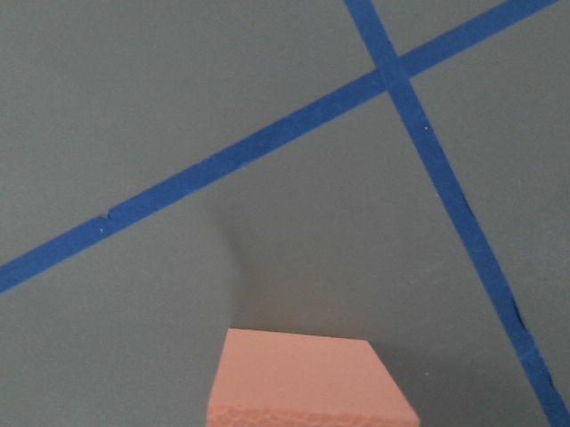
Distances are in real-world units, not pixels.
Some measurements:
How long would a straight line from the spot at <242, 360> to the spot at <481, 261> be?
They're about 10.9cm apart.
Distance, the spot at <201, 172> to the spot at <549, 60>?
Estimated: 15.3cm.
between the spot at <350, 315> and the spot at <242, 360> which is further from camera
The spot at <350, 315> is deeper.
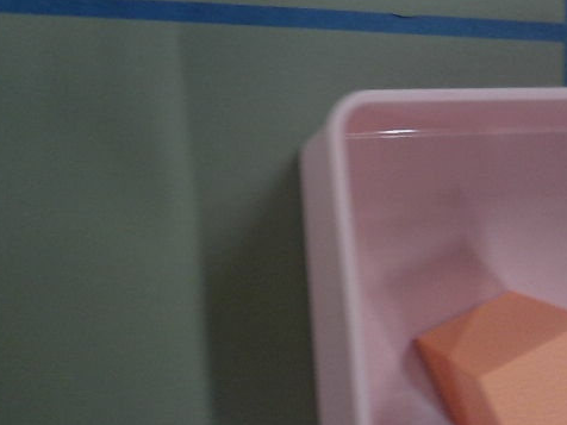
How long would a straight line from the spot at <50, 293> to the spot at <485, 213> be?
They're about 23.7cm apart.
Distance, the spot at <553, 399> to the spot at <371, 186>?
Estimated: 13.1cm.
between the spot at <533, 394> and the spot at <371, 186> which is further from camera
The spot at <371, 186> is deeper.
